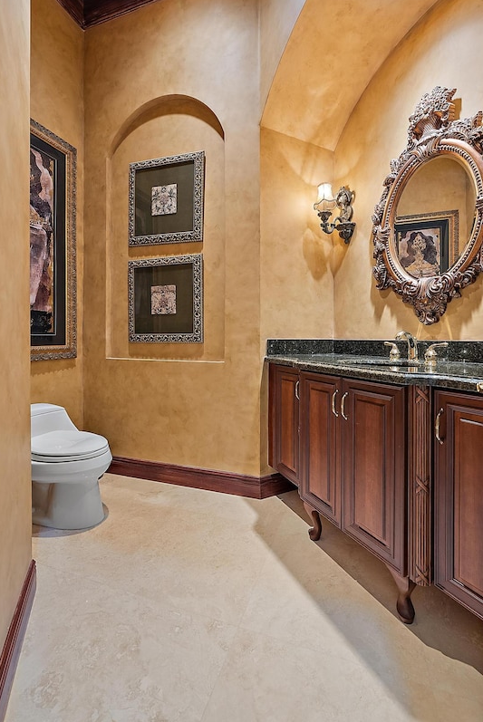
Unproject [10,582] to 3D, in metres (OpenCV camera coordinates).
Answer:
(-0.74, 0.70, 1.35)

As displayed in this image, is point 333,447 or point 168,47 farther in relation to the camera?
point 168,47

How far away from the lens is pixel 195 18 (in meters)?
2.60

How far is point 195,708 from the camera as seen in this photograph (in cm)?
119

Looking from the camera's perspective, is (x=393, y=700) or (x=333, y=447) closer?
(x=393, y=700)

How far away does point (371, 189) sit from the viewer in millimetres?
2441

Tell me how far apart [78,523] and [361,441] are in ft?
5.16

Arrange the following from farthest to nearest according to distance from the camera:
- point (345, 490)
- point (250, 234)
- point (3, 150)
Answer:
1. point (250, 234)
2. point (345, 490)
3. point (3, 150)

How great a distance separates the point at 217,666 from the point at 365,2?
9.70ft

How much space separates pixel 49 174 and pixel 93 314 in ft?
3.39

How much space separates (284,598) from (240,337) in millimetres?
1479

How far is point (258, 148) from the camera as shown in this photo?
98.4 inches

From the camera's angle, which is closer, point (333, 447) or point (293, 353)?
point (333, 447)

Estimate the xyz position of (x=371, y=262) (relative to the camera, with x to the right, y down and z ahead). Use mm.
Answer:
(809, -620, 2469)

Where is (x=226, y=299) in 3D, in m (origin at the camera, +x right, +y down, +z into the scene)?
(-0.10, -0.42, 2.68)

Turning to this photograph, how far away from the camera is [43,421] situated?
251 cm

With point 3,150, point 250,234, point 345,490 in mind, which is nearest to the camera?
point 3,150

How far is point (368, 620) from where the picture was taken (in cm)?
154

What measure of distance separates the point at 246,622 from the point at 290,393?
1.11 m

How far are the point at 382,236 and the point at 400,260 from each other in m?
0.19

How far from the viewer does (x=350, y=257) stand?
2644 mm

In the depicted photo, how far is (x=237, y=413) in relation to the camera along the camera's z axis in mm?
2701

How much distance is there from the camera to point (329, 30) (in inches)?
81.5
